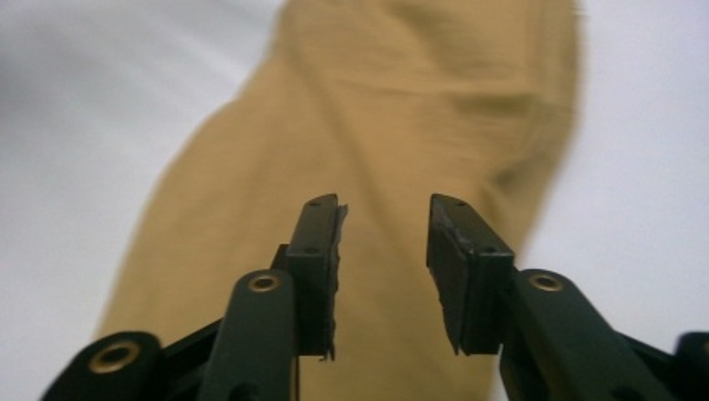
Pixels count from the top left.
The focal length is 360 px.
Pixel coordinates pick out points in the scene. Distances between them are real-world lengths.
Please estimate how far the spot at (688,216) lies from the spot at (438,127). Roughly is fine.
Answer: 130 millimetres
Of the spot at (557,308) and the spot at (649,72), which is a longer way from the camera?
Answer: The spot at (649,72)
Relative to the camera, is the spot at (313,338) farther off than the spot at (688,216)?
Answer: Nope
